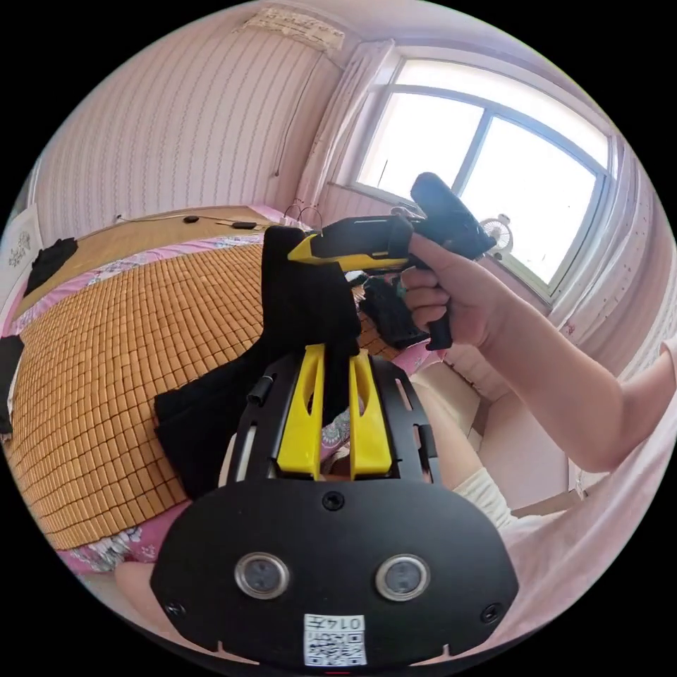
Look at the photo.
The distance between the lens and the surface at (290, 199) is 75.0 inches.
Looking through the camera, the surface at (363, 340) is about 25.1 inches away.
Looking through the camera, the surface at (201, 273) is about 24.6 inches away.
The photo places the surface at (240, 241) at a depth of 36.2 inches.
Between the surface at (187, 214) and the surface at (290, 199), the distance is 48.4 inches.
